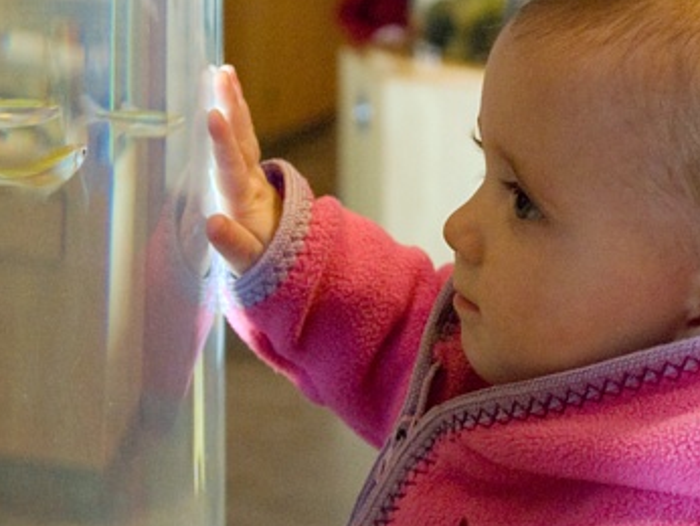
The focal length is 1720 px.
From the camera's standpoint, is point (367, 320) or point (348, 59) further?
point (348, 59)

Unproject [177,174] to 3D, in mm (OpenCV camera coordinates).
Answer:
(-90, -46, 907)

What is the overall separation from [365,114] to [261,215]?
7.71ft

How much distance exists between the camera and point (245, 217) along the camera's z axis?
89cm

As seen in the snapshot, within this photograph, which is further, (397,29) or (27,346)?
(397,29)

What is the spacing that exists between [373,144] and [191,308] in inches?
89.9

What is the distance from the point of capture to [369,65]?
127 inches

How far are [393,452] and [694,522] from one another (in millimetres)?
165

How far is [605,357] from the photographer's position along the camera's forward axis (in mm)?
756

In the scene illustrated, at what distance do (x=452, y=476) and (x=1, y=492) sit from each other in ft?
0.77

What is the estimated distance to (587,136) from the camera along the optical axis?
0.73 metres

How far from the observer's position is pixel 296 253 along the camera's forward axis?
87cm

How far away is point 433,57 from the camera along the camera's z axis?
3.16 m

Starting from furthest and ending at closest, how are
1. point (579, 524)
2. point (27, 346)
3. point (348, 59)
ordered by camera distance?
1. point (348, 59)
2. point (27, 346)
3. point (579, 524)

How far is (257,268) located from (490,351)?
154 mm

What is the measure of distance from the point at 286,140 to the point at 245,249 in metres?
4.62

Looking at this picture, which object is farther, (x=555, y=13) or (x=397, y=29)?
(x=397, y=29)

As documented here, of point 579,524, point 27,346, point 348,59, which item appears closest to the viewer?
point 579,524

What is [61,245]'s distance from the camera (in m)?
0.86

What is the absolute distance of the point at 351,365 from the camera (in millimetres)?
905

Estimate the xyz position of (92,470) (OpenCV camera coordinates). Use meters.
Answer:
(-0.13, 0.11, 0.89)

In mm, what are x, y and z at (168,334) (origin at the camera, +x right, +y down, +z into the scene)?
(-95, 38, 912)

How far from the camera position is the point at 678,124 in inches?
28.0
